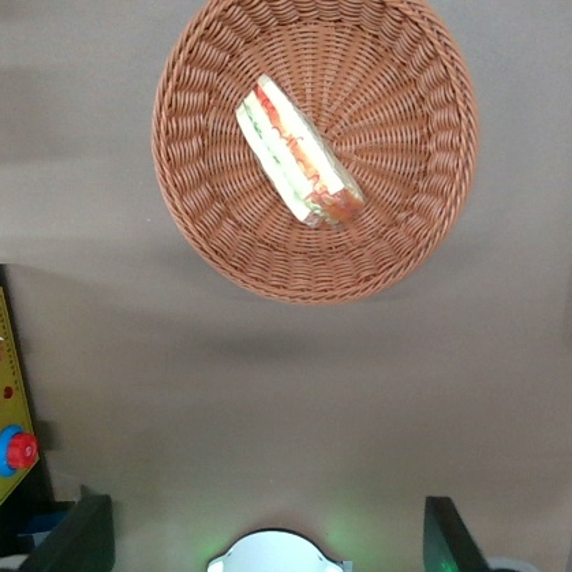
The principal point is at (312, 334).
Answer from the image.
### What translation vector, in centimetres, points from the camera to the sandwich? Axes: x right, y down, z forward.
[-1.3, -15.1, 43.6]

